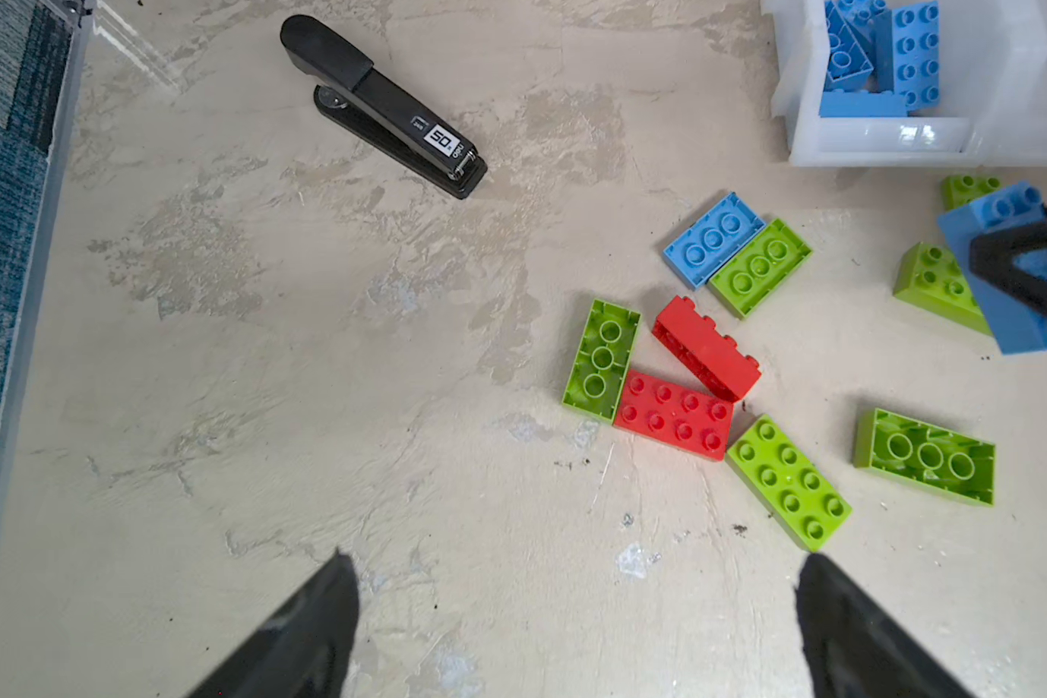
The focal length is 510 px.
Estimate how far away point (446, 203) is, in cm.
36.5
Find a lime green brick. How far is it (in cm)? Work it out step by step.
Position in the image: (764, 456)
Edge pixels: (766, 504), (811, 463)
Size in the image = sqrt((811 - 766)^2 + (504 - 463)^2) = 61 px
True size ≈ 3.3 cm
Depth = focal length * true size / size in the image = 510 * 3.3 / 61 = 27.6 cm
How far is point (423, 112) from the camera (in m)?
0.34
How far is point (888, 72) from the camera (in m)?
0.35
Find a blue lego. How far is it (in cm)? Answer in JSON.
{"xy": [906, 29], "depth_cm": 33.9}
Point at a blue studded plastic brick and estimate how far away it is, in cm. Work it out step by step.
Position in the image: (729, 225)
Edge pixels: (677, 272), (749, 207)
Size in the image = sqrt((749 - 677)^2 + (272 - 207)^2) = 97 px
True size ≈ 6.6 cm
Depth = focal length * true size / size in the image = 510 * 6.6 / 97 = 34.7 cm
